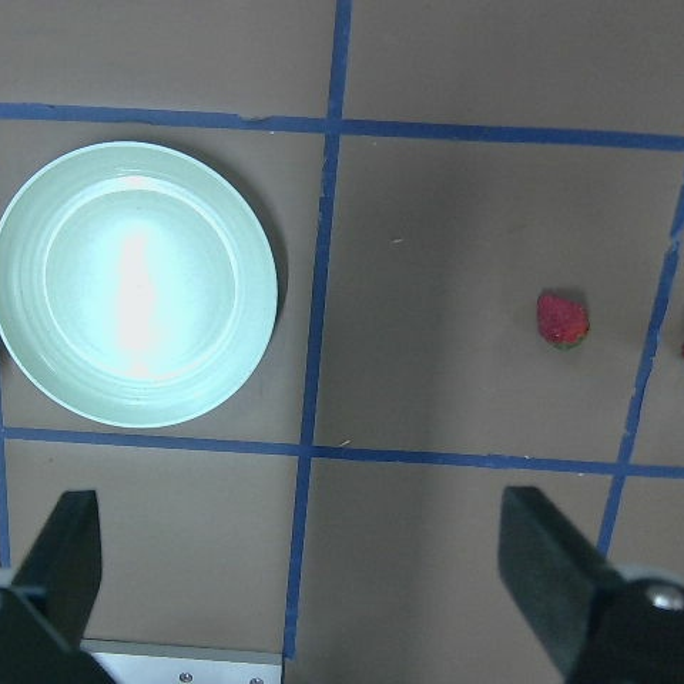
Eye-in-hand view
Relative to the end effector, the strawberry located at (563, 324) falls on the right.
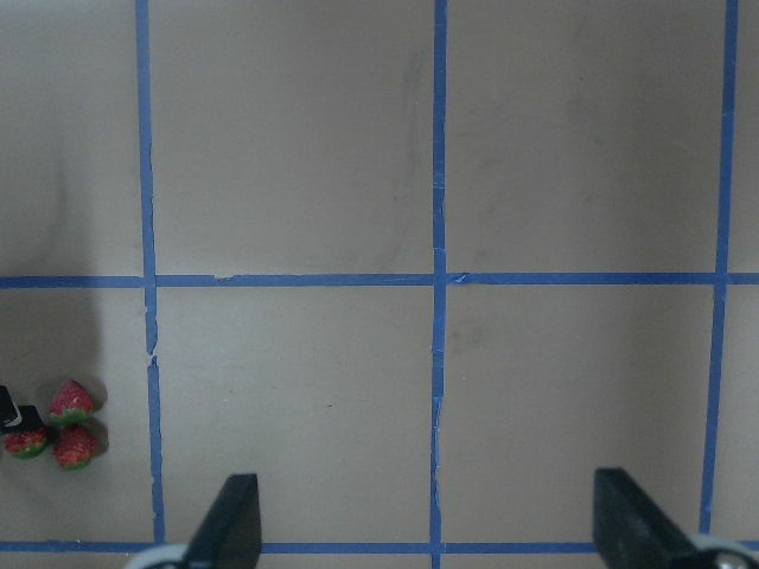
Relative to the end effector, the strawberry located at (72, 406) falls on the left.
